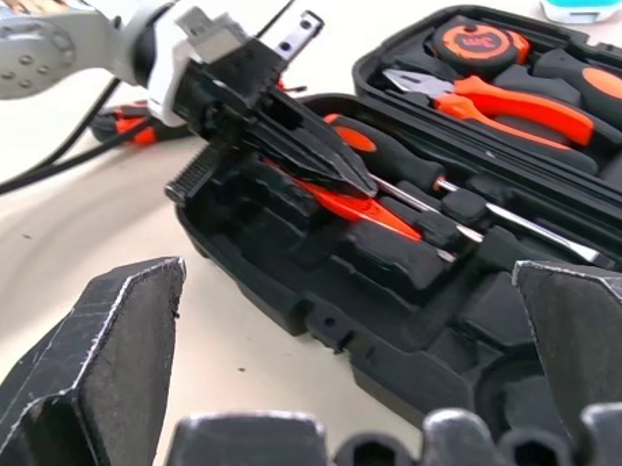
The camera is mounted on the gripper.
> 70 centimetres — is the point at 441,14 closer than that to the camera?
yes
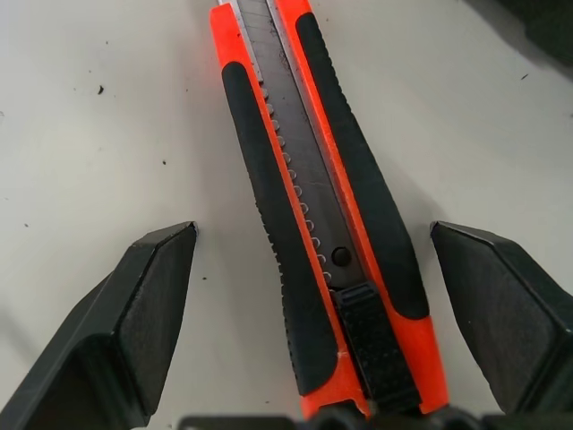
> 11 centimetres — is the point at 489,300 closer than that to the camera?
yes
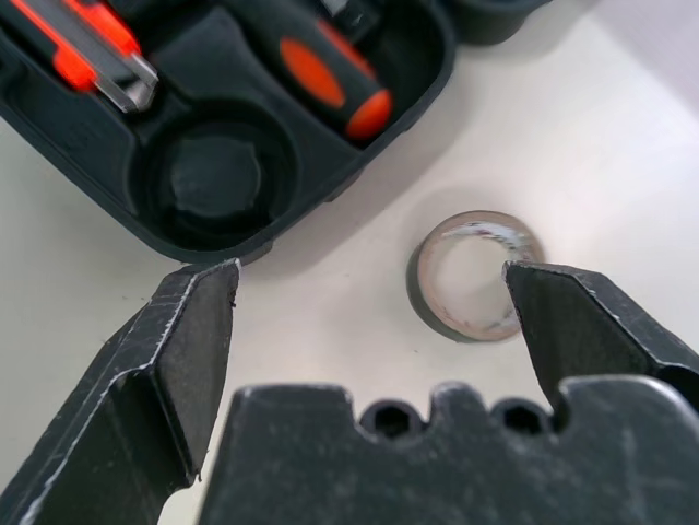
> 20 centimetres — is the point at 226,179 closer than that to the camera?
yes
